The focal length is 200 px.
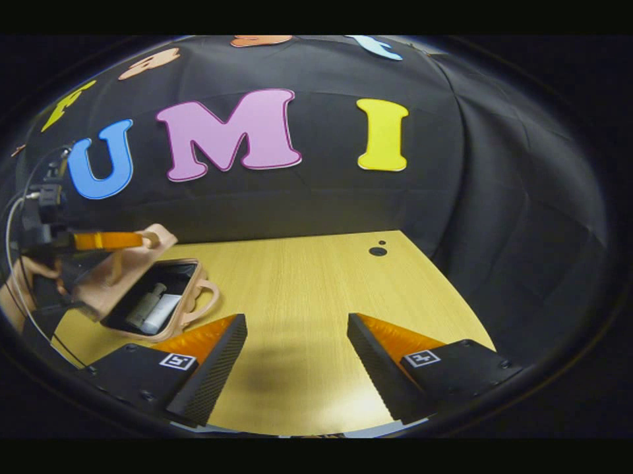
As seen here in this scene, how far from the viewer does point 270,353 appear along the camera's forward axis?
27.7 cm

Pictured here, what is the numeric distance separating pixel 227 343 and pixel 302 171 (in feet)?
1.682

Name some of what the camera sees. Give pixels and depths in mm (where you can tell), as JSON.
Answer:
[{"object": "lid", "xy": [122, 276]}, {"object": "table", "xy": [303, 290], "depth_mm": 446}, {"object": "suitcase", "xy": [185, 309], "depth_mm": 316}]

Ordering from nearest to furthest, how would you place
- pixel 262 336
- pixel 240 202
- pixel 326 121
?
pixel 262 336, pixel 326 121, pixel 240 202

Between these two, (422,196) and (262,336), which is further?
(422,196)

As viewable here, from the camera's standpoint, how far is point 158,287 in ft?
1.282

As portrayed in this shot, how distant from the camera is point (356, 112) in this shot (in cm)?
42.6

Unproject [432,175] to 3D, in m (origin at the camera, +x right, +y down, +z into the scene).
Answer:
(0.427, -0.259, 0.581)

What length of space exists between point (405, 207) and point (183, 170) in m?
0.722

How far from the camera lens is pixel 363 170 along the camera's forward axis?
1.797 feet

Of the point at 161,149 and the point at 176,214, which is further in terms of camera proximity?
the point at 176,214

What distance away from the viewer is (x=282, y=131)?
0.436 m

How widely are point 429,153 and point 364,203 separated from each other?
0.334 m

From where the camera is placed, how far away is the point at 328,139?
0.472m

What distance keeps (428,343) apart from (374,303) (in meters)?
0.335

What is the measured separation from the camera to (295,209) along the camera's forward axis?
60.1 centimetres

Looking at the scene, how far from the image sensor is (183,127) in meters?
0.350

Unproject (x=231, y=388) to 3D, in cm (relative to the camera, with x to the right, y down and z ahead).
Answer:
(-12.3, 26.9, 19.8)
